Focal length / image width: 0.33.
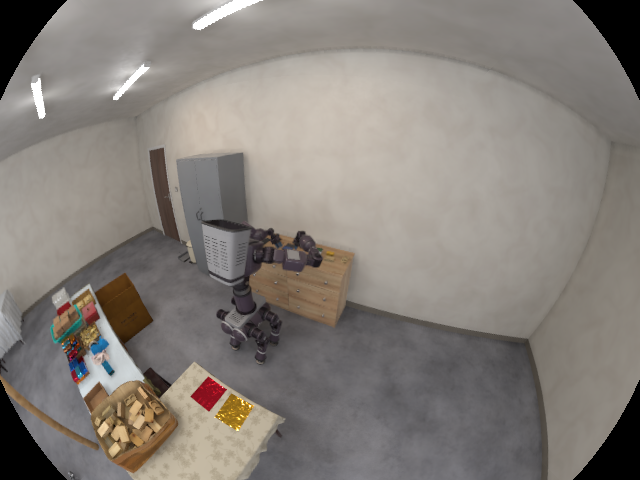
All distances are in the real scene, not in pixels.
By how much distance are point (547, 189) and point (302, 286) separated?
9.024 ft

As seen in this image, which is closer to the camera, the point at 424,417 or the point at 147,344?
the point at 424,417

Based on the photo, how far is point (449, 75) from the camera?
114.2 cm

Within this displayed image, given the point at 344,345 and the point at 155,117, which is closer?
the point at 344,345

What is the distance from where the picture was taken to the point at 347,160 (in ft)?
6.11

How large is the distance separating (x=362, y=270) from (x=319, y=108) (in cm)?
176.6

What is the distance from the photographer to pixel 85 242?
2.46 m

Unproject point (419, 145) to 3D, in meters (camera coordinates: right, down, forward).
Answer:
(0.856, -0.813, 1.546)

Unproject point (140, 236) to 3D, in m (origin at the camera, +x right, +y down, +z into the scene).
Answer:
(-4.465, -0.087, 3.894)

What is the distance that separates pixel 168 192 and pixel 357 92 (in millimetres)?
3735

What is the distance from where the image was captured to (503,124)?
1.11 m

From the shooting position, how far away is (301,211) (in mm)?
2303

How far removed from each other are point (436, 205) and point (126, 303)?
3.47 metres

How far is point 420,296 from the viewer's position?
2.16 metres

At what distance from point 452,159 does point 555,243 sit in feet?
5.13

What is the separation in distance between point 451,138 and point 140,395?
2976mm

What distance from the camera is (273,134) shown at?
202.0cm

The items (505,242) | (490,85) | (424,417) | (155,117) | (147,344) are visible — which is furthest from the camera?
(155,117)

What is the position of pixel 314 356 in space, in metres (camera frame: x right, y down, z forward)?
(-0.057, 1.209, 1.955)

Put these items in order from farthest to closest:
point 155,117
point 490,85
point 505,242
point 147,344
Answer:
1. point 155,117
2. point 147,344
3. point 505,242
4. point 490,85

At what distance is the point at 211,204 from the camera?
7.292ft

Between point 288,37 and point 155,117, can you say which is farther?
point 155,117

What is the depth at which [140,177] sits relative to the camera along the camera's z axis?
355.1 cm
